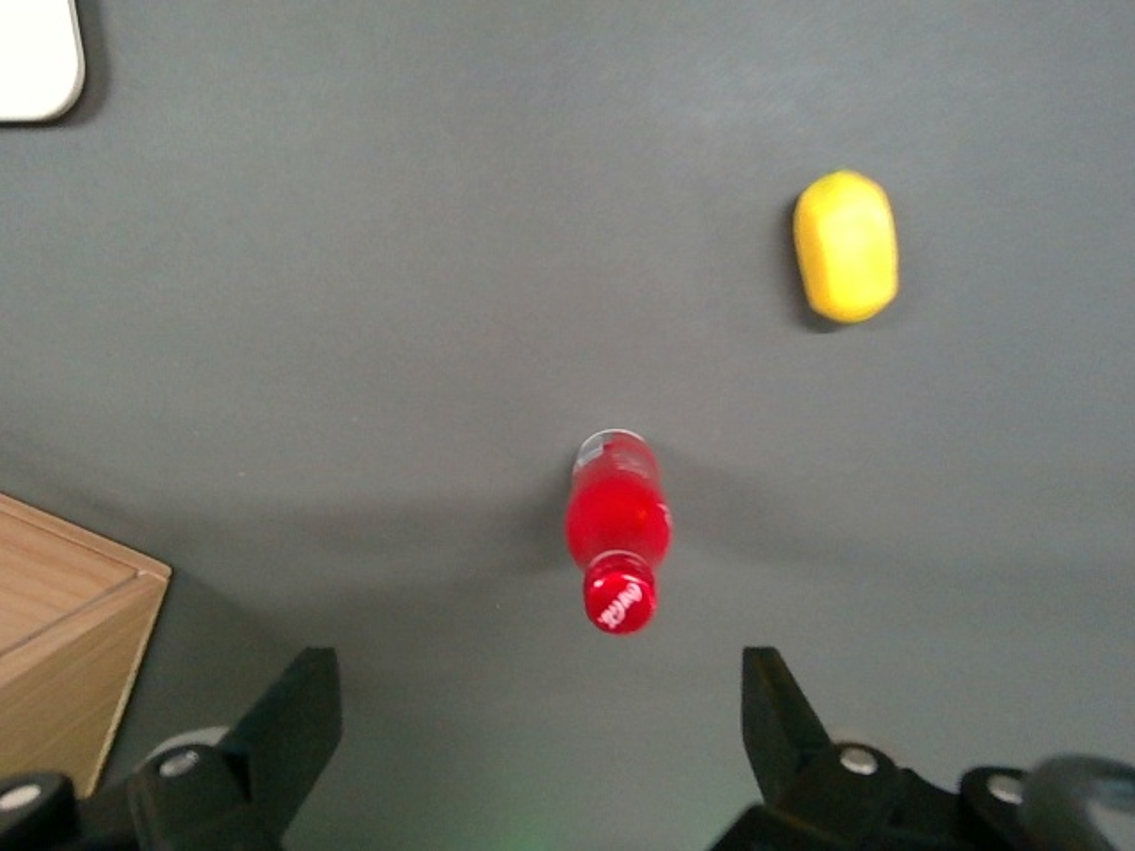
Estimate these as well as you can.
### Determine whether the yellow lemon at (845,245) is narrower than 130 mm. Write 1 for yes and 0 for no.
1

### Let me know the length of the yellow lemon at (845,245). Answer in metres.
0.085 m

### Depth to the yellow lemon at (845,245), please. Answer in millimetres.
368 mm

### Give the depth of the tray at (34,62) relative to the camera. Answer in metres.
0.392 m

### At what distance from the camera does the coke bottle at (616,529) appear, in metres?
0.295 m

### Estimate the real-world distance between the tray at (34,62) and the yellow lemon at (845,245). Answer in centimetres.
47.2 cm

